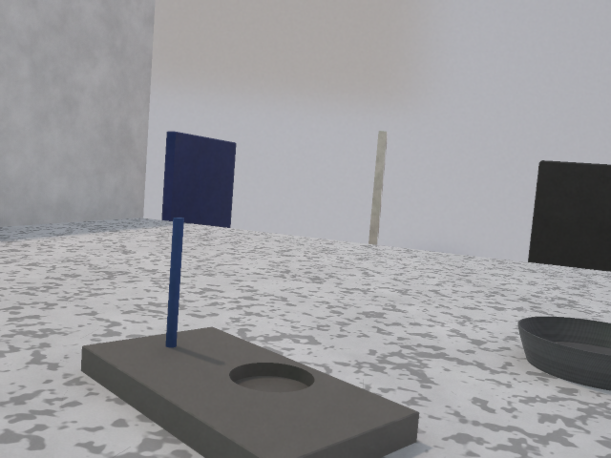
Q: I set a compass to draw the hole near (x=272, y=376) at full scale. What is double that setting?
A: 1.6 inches.
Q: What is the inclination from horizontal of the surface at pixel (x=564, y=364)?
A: 70 degrees.
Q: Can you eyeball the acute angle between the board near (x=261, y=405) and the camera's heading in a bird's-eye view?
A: 44 degrees.
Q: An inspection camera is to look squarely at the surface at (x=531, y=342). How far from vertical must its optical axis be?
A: 72 degrees.
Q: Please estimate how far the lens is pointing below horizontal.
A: 5 degrees.
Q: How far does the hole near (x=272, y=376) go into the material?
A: 0.3 inches.
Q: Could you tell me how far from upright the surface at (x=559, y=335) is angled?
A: 20 degrees.
